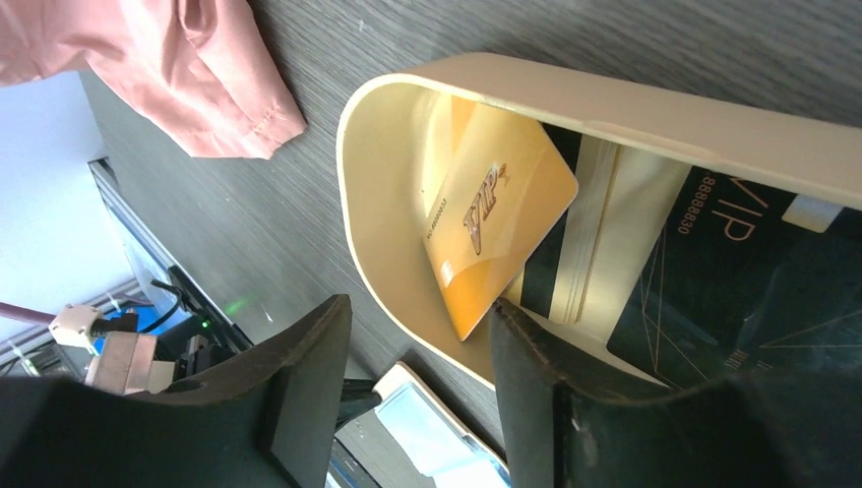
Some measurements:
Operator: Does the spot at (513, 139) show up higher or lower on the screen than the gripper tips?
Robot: higher
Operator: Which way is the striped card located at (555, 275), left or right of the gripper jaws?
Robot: right
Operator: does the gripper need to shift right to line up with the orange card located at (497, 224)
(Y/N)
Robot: Y
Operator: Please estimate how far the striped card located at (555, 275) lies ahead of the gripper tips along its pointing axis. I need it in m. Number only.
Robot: 0.013
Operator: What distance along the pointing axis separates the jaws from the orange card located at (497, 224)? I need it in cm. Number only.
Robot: 1.6
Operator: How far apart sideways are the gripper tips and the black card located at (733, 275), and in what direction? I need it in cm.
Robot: right by 8.8
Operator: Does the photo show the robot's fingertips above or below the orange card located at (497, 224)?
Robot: below
